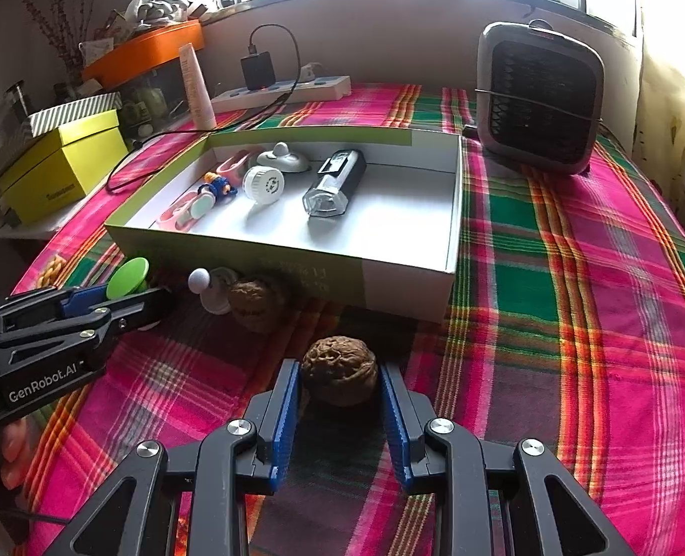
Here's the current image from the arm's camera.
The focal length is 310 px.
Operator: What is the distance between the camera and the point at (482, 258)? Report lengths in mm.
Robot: 165 mm.
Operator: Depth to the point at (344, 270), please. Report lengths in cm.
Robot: 13.2 cm.
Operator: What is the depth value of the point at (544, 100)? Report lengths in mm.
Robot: 181 mm.
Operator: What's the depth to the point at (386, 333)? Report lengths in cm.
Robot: 14.0 cm.
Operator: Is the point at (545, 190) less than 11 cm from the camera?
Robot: No.
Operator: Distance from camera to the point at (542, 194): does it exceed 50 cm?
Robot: No.
